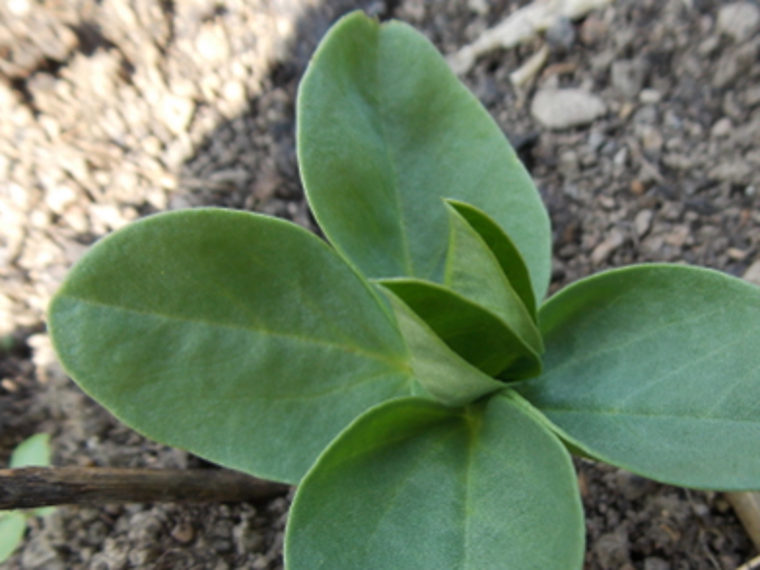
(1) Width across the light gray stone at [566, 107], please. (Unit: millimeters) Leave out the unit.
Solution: 6
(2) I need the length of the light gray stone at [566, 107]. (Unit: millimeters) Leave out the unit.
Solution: 11
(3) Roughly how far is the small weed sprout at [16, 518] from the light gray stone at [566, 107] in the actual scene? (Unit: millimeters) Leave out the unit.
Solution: 96
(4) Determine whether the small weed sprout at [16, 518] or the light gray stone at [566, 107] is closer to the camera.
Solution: small weed sprout
